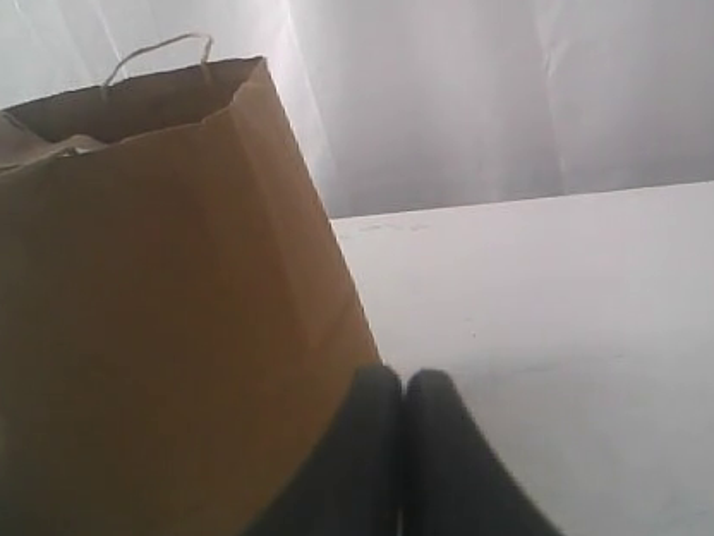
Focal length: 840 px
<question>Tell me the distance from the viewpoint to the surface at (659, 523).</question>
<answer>0.469 metres.</answer>
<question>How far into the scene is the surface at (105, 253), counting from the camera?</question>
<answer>0.383 metres.</answer>
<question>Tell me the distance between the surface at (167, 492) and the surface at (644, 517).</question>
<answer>0.258 metres.</answer>
